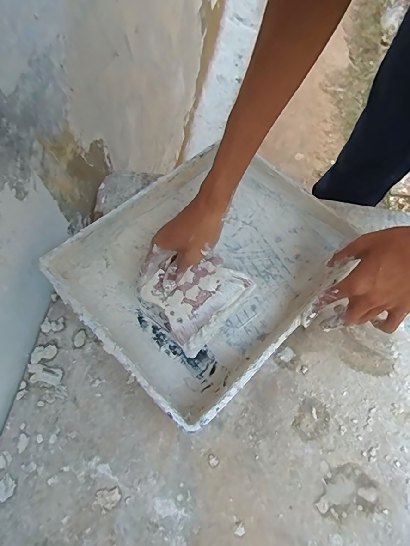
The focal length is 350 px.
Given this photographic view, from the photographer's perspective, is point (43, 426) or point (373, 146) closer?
point (43, 426)

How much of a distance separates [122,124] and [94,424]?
21.04 inches

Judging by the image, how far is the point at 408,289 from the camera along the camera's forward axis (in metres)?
0.338

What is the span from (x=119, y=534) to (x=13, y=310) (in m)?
0.291

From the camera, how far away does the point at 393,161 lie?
56.5cm

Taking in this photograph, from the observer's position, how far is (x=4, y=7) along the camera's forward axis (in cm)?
36.0

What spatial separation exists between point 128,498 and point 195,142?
1190 millimetres

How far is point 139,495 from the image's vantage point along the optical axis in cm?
39.8

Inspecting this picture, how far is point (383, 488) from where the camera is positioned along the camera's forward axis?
1.315ft

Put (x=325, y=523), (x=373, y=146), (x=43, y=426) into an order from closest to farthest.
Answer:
(x=325, y=523)
(x=43, y=426)
(x=373, y=146)

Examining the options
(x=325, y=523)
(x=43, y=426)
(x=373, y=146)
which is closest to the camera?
(x=325, y=523)

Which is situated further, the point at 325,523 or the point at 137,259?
the point at 137,259

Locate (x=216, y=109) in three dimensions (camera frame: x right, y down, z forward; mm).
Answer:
(45, -644, 1359)

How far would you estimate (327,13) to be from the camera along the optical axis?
12.66 inches

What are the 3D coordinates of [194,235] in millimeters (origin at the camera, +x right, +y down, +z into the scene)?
(-11, -41, 384)

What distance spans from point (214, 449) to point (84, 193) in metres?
0.431

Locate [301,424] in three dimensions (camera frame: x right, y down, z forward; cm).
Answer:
(11.9, 18.8, 43.0)

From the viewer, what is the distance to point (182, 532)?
385 millimetres

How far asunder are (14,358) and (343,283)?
16.38 inches

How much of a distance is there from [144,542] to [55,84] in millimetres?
567

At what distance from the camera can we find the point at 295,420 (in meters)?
0.431

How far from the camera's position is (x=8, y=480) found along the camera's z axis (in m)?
0.406

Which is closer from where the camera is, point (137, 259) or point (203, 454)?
point (203, 454)
